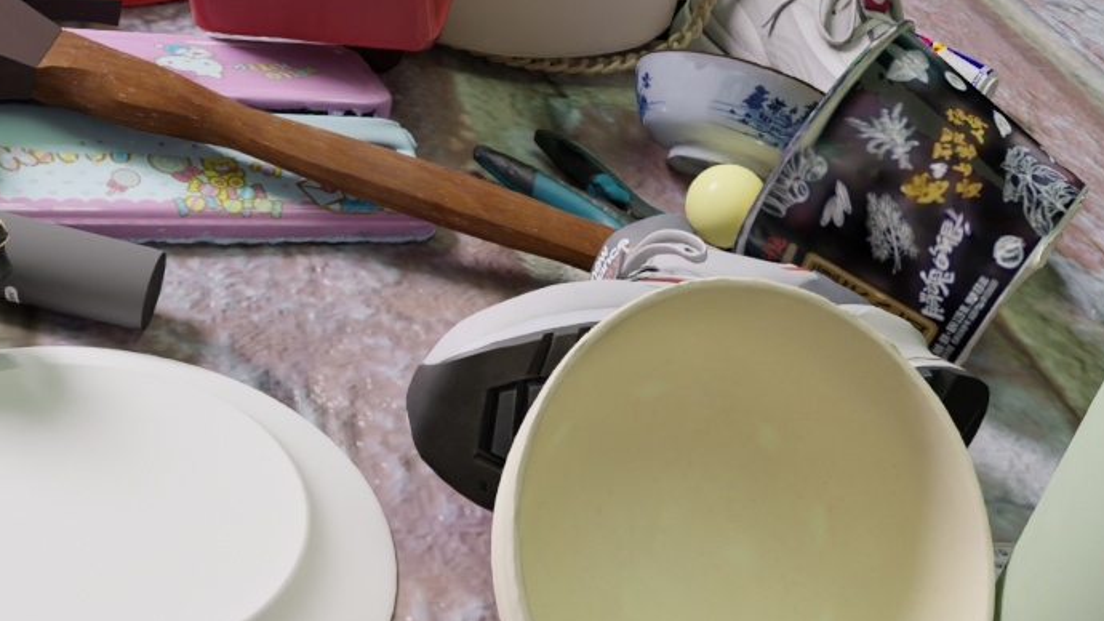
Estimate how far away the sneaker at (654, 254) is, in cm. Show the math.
Opposite edges: (418, 455), (973, 374)
Real size across the line of sight ≈ 20.8 cm
Size in the image = √((973 − 418)² + (455 − 374)²) = 561 px
Focal length ≈ 1470 px
Depth = focal length × real size / size in the image = 1470 × 20.8 / 561 = 54.5 cm
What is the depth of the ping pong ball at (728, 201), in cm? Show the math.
Opposite edges: (742, 166), (704, 241)
Real size across the line of sight ≈ 4.0 cm
Size in the image = √((742 − 704)² + (241 − 166)²) = 84 px
Depth = focal length × real size / size in the image = 1470 × 4.0 / 84 = 70.0 cm
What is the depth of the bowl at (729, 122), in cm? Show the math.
Opposite edges: (636, 94), (823, 98)
Real size across the line of sight ≈ 9.4 cm
Size in the image = √((823 − 636)² + (98 − 94)²) = 187 px
Depth = focal length × real size / size in the image = 1470 × 9.4 / 187 = 73.9 cm
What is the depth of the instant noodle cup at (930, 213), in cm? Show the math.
Opposite edges: (911, 25), (733, 248)
Real size across the line of sight ≈ 12.8 cm
Size in the image = √((911 − 733)² + (248 − 25)²) = 285 px
Depth = focal length × real size / size in the image = 1470 × 12.8 / 285 = 66.0 cm
